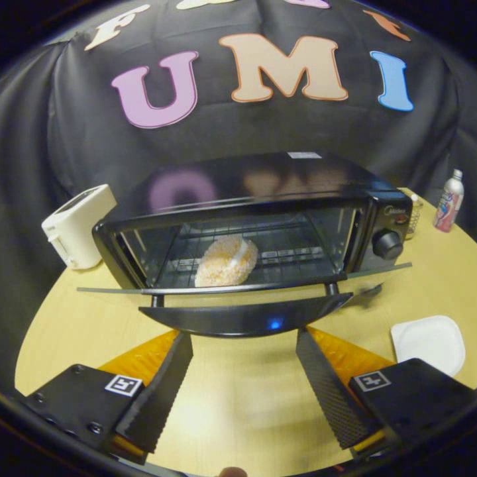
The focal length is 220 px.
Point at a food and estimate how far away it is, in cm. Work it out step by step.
Position in the image: (226, 261)
Edge pixels: (199, 261), (256, 261)
Size in the image = 256 - 199 = 57 px
Actual size ≈ 6.0 cm
Depth = focal length × actual size / size in the image = 220 × 6.0 / 57 = 23.2 cm
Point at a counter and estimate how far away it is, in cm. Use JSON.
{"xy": [242, 397], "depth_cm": 19.3}
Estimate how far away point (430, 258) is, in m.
0.336
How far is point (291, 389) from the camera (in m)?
0.197
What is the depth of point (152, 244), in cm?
26.3
